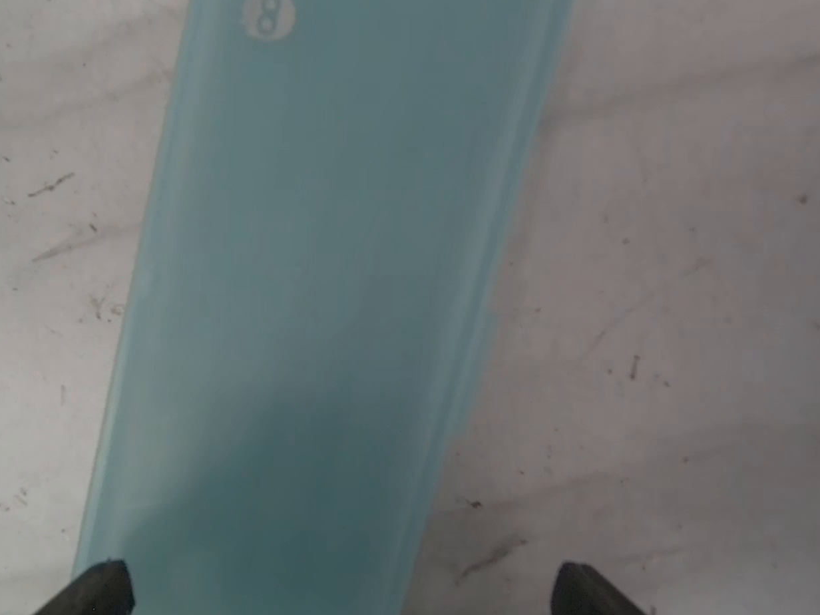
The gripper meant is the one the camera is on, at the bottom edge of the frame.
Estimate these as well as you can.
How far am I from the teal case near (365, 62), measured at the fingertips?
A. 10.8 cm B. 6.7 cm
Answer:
A
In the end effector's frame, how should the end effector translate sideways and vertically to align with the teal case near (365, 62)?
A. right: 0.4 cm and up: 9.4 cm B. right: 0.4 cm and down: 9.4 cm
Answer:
A
